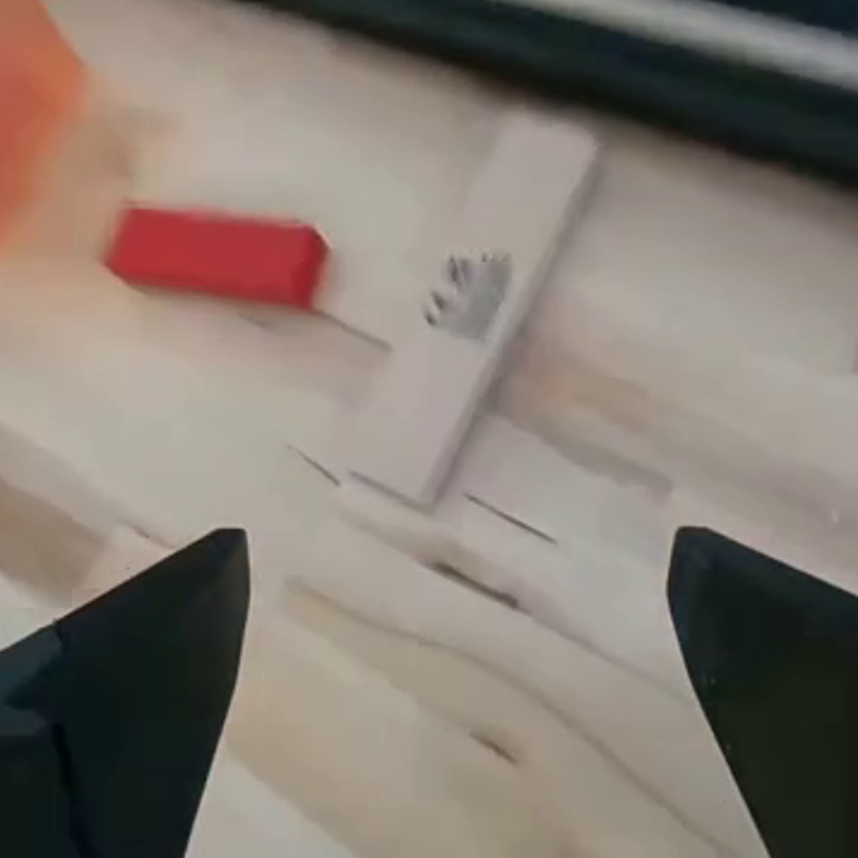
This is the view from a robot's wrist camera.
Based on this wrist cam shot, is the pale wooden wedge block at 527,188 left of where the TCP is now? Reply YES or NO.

NO

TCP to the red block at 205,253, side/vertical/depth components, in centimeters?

left by 7.3 cm, up by 1.9 cm, forward by 17.2 cm

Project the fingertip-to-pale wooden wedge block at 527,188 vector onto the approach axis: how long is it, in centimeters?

around 15.7 cm

